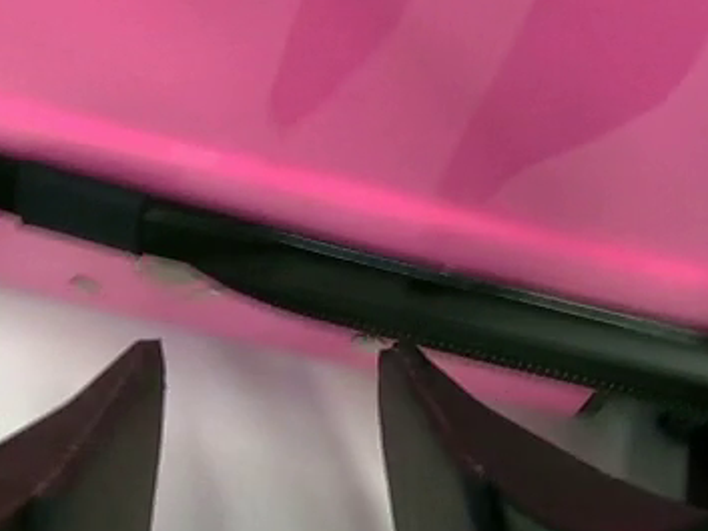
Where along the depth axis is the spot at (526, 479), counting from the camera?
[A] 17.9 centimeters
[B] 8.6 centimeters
[B] 8.6 centimeters
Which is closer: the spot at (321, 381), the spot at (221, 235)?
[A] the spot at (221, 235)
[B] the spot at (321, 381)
[A] the spot at (221, 235)
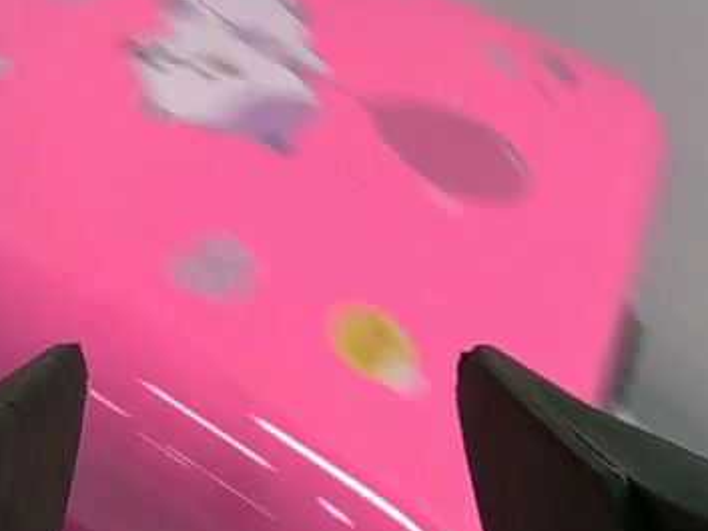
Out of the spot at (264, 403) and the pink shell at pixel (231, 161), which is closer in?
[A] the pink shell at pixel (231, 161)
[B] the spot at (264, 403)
[B] the spot at (264, 403)
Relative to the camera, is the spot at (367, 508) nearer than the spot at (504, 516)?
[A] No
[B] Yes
[A] No
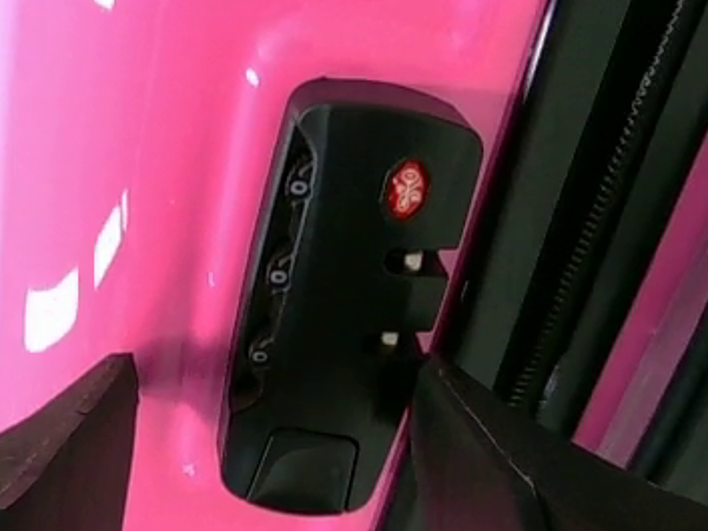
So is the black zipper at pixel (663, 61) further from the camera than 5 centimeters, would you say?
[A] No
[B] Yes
[B] Yes
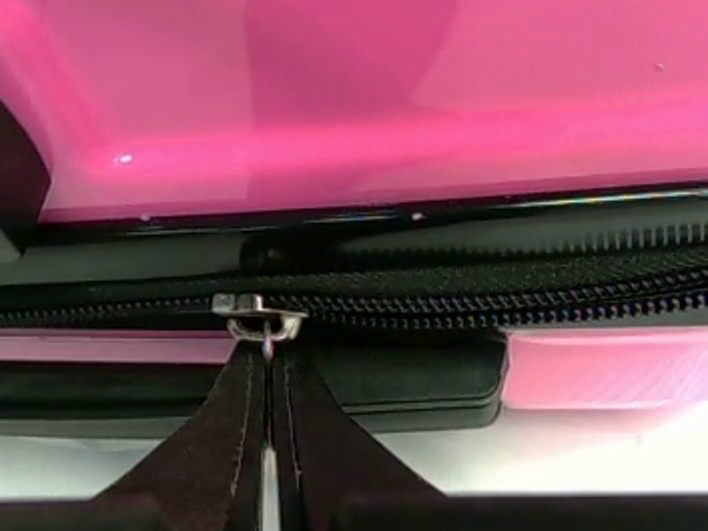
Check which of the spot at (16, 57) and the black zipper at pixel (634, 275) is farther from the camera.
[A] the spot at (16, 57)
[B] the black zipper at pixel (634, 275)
[B] the black zipper at pixel (634, 275)
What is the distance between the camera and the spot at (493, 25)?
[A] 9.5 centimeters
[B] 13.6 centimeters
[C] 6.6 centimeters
[A] 9.5 centimeters
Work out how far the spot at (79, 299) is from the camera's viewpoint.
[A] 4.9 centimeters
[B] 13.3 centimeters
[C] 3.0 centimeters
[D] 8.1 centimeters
[B] 13.3 centimeters
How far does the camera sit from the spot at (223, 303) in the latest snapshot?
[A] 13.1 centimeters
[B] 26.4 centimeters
[A] 13.1 centimeters
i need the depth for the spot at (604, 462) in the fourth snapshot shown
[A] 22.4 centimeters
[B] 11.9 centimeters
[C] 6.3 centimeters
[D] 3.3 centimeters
[A] 22.4 centimeters
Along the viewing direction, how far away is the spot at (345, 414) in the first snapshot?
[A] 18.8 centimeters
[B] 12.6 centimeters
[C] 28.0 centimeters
[C] 28.0 centimeters
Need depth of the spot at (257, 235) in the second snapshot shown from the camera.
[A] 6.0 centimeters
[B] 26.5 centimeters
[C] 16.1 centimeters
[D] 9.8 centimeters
[B] 26.5 centimeters
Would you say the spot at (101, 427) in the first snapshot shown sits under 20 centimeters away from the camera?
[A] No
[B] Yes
[B] Yes
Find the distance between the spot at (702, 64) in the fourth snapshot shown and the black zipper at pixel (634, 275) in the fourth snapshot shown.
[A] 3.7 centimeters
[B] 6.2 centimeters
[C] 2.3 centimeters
[A] 3.7 centimeters
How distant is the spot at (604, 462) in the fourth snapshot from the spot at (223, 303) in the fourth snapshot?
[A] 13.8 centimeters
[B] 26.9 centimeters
[A] 13.8 centimeters
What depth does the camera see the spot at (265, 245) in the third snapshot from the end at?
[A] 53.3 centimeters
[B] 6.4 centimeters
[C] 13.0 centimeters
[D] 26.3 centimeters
[D] 26.3 centimeters
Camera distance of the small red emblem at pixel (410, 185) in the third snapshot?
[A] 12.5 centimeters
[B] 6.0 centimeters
[A] 12.5 centimeters
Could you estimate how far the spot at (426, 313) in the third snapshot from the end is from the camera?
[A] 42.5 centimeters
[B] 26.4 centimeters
[B] 26.4 centimeters
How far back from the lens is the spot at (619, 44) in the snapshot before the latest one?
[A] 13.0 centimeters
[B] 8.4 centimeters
[A] 13.0 centimeters
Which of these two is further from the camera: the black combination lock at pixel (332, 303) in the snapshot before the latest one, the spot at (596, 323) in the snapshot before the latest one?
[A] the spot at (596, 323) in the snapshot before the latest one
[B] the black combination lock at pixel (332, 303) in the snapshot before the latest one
[A] the spot at (596, 323) in the snapshot before the latest one
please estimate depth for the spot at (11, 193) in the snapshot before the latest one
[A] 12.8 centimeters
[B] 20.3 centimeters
[A] 12.8 centimeters
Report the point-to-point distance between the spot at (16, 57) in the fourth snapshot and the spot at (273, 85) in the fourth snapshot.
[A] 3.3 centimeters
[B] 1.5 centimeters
[A] 3.3 centimeters
